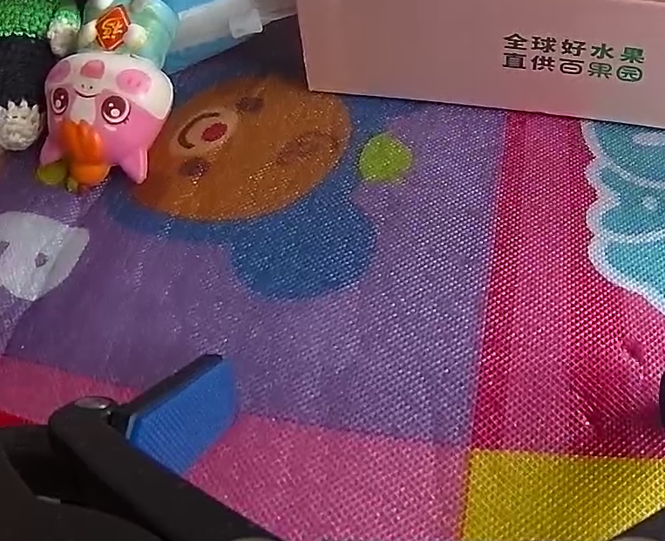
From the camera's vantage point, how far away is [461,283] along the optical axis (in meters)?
0.176

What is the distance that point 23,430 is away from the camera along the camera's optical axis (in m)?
0.090

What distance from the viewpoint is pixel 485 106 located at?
0.747 feet

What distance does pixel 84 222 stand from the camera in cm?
21.3

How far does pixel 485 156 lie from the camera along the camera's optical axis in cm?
21.1

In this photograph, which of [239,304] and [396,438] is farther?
[239,304]

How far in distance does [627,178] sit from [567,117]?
0.038 m

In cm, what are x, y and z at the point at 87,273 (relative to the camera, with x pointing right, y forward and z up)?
(-7.8, 19.7, -0.2)

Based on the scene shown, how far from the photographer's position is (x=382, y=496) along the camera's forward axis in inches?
5.41

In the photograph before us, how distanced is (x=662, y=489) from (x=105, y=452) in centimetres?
11.4

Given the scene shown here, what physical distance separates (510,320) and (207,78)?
0.170 m

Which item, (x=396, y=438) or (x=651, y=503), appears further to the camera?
(x=396, y=438)

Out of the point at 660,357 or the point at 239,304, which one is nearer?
the point at 660,357

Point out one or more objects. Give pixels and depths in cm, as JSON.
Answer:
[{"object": "colourful patchwork play mat", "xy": [403, 267], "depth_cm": 18.3}, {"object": "pink pig toy", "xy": [106, 97], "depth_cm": 20.7}, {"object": "open pink cardboard box", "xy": [568, 40], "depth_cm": 19.7}]

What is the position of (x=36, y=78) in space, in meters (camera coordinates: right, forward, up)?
(-0.119, 0.229, 0.071)

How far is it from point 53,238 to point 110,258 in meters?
0.027

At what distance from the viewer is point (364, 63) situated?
232mm

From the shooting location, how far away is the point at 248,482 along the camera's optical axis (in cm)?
14.4
